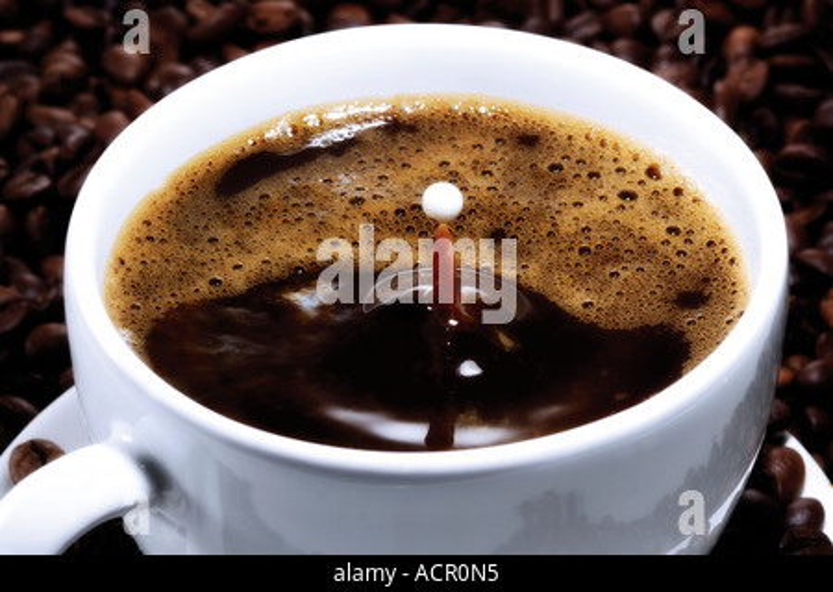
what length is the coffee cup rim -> 0.082 m.
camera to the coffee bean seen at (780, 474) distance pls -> 0.313 m.
